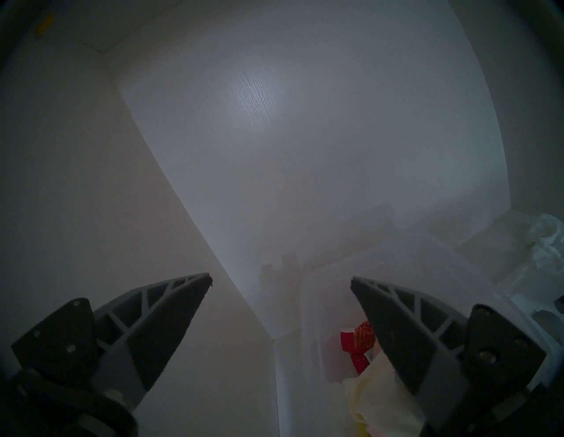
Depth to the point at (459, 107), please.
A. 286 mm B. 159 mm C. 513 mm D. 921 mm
C. 513 mm
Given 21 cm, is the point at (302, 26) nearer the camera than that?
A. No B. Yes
A. No
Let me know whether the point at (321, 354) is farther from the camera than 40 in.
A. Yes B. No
B. No
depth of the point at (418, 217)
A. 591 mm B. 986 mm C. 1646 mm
A. 591 mm
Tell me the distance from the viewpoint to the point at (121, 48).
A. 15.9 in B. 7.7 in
A. 15.9 in
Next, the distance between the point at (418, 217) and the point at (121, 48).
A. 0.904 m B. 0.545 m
A. 0.904 m
